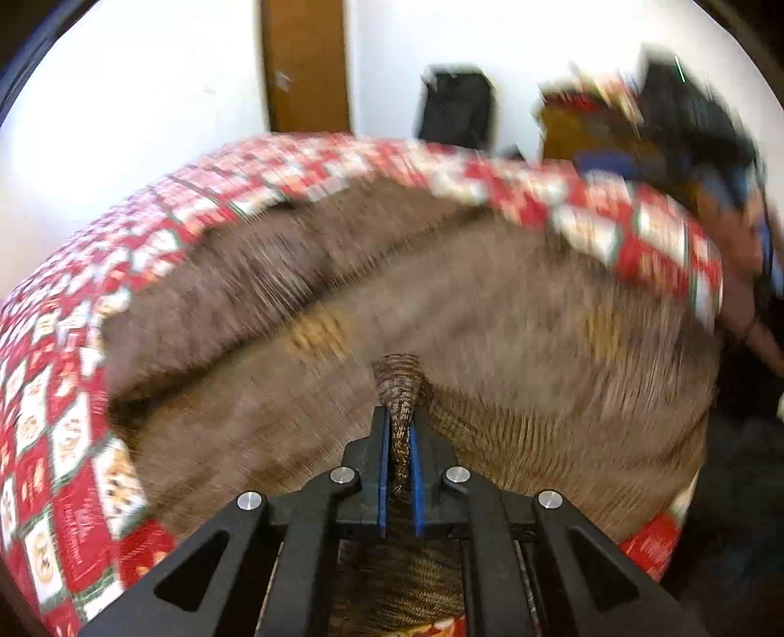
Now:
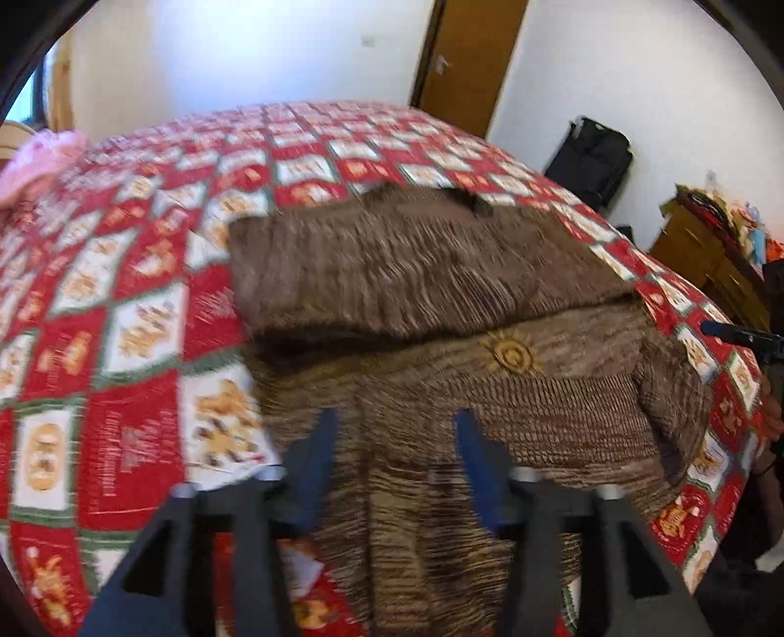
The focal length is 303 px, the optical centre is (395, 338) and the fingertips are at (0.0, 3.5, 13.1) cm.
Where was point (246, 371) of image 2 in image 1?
[117, 437]
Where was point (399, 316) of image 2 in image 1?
[203, 346]
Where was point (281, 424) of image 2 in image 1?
[142, 466]
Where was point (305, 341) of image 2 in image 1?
[143, 397]
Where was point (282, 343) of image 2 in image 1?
[130, 406]
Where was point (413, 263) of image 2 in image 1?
[221, 293]
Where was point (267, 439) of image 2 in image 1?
[140, 481]
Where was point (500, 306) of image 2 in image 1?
[291, 293]
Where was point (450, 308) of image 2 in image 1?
[249, 317]
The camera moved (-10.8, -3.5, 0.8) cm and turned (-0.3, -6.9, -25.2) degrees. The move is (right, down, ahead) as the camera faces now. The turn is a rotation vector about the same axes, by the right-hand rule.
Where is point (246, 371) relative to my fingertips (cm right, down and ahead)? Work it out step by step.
In image 1: (117, 437)
Lens distortion: too large to triangulate
Estimated depth ~ 15.3 cm
Right of the camera ~ -8.3 cm
Down from the camera ~ 1.8 cm
From the fingertips = (right, down, depth) - fingertips = (-8.3, 1.8, 15.3) - (0.0, 3.5, 13.1) = (-8.3, -1.7, 2.2) cm
Would the fingertips close on that exact spot? no
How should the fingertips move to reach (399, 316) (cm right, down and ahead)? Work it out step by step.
In image 1: (203, 346)
Lens distortion: too large to triangulate
Estimated depth ~ 19.5 cm
Right of the camera = (x - centre x) * depth / focal length = (399 - 395) * 19.5 / 303 = 0.3 cm
Down from the camera = (y - centre y) * depth / focal length = (316 - 338) * 19.5 / 303 = -1.4 cm
From the fingertips = (right, down, depth) - fingertips = (0.3, -1.4, 19.5) - (0.0, 3.5, 13.1) = (0.3, -4.9, 6.4) cm
Would the fingertips close on that exact spot? no
